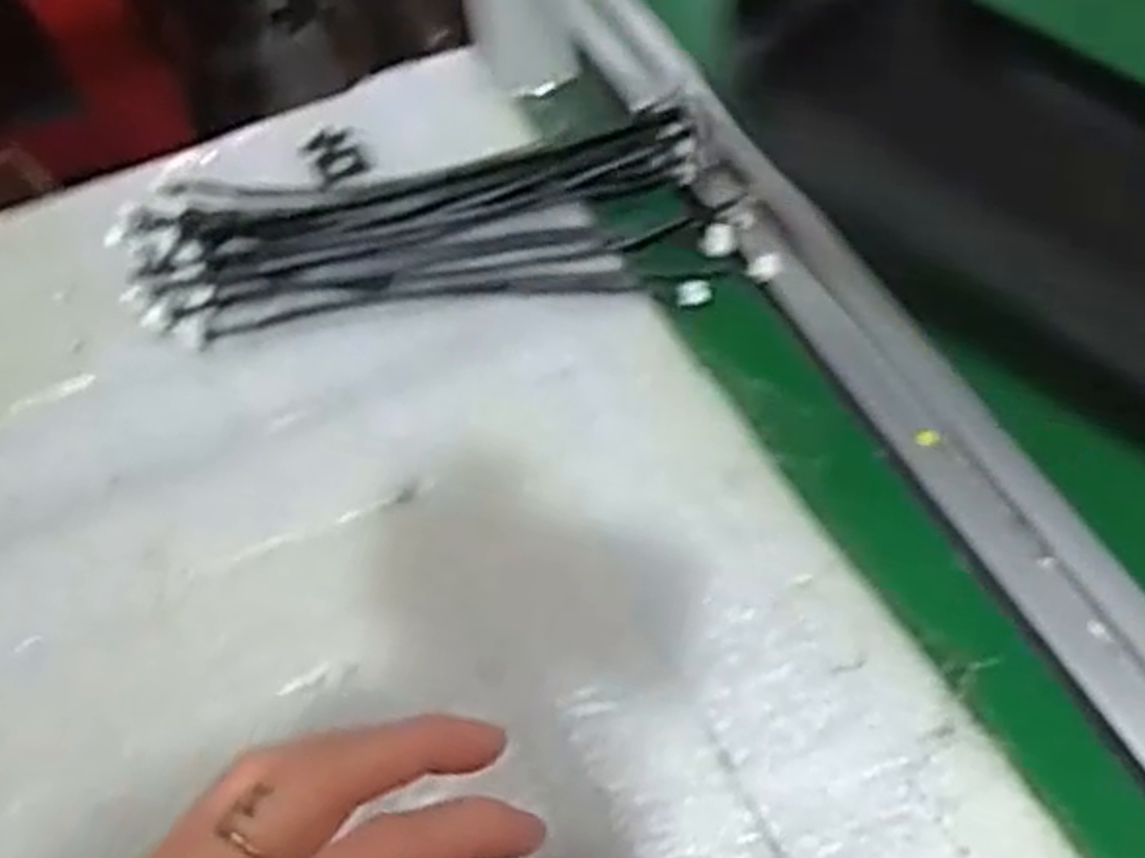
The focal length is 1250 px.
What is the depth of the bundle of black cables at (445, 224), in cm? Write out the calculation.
Endpoints: (125, 293), (748, 193)
Actual size ≈ 27.3 cm
Size in pixels = √((748 - 125)² + (293 - 193)²) = 631 px
Depth = focal length × actual size / size in pixels = 1250 × 27.3 / 631 = 54.1 cm
